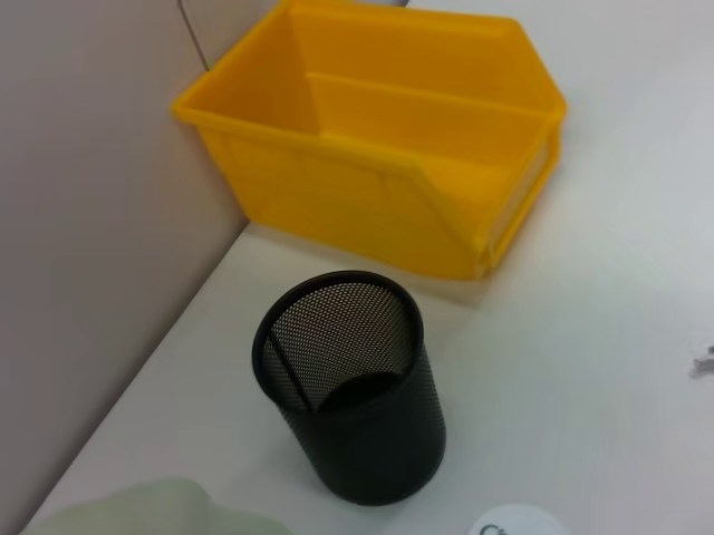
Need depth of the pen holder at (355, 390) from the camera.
From the lens, the pen holder at (355, 390) is about 0.415 metres away.
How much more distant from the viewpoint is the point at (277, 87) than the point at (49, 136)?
The depth of the point at (277, 87) minus the depth of the point at (49, 136) comes out to 0.142 metres.
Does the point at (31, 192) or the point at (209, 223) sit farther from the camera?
Between the point at (31, 192) and the point at (209, 223), the more distant from the lens is the point at (209, 223).
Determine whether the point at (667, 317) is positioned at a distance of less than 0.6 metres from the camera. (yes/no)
yes
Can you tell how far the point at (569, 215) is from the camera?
The point at (569, 215) sits 0.476 metres from the camera.
